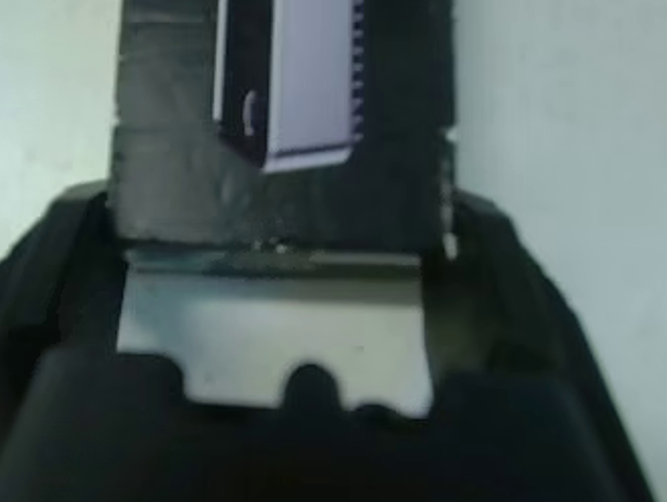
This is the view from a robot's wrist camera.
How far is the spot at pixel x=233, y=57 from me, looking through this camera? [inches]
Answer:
about 3.8in
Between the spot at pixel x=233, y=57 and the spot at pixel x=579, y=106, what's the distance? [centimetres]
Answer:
about 7.4cm
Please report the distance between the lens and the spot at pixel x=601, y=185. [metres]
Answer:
about 0.128m
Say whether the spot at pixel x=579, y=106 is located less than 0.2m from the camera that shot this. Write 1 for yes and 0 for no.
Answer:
1
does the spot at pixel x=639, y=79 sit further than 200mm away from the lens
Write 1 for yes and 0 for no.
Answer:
0
